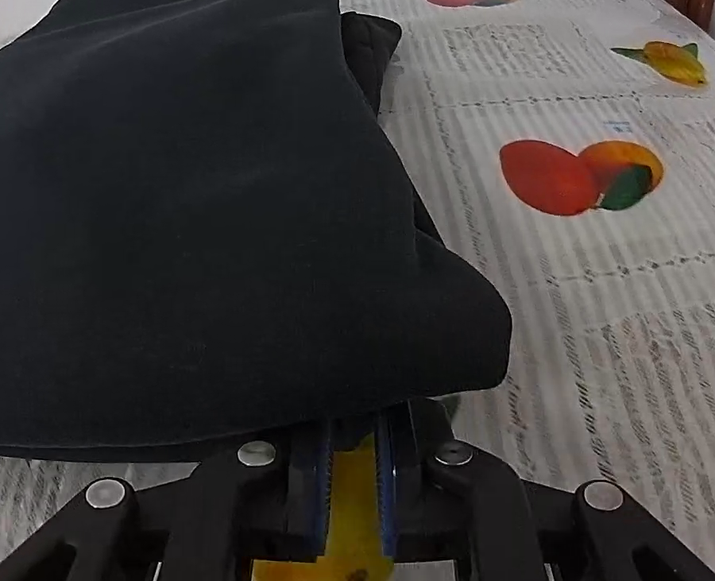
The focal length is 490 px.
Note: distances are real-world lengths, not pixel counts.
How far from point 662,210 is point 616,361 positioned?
8.3 centimetres

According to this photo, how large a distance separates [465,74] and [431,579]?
0.833ft

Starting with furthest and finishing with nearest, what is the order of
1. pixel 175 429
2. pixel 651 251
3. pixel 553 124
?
1. pixel 553 124
2. pixel 651 251
3. pixel 175 429

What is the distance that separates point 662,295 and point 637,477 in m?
0.072

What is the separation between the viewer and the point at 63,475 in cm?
13.7

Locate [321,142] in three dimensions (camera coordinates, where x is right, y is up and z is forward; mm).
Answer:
(-10, 41, 132)

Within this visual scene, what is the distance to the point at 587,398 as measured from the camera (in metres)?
0.142

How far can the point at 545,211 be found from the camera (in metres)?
0.191

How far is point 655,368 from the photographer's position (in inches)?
5.67

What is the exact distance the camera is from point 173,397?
0.097m

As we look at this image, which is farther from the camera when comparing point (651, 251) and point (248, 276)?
point (651, 251)

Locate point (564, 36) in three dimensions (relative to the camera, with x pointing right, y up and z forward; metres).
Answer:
(0.146, 0.171, 0.286)

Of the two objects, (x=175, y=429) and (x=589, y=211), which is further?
(x=589, y=211)

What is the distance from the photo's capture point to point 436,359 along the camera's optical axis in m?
0.099

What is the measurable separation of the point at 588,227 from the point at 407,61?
0.530 ft

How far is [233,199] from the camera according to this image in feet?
0.402

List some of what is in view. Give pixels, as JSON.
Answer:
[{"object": "garment", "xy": [153, 209]}]

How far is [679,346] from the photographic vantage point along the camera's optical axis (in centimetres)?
14.7
